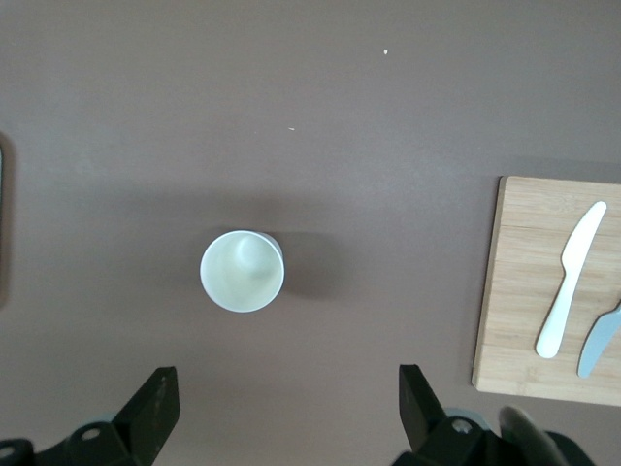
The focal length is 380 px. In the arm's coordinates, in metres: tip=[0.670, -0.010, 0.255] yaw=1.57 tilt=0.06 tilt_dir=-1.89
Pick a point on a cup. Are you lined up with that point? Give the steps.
Cup: pixel (243, 264)
Where the gripper would land: (315, 265)
Offset right in the picture ≈ -0.083 m
Offset up in the picture ≈ 0.001 m
Picture right, in the arm's axes = (cos(yaw), sin(yaw)) = (cos(1.57), sin(1.57)) = (0.001, 1.000)
Picture up, in the arm's axes = (-sin(yaw), cos(yaw)) = (-1.000, 0.001)
Move = offset right × picture right + offset up × picture up = -0.083 × (0.001, 1.000) + 0.001 × (-1.000, 0.001) = (-0.001, -0.083) m
Goal = tip + move = (0.670, -0.010) + (-0.001, -0.083) = (0.669, -0.093) m
Length of the move = √((-0.001)² + (-0.083)²) = 0.083 m
Lined up (within 0.02 m)? 0.083 ≥ 0.02, so no
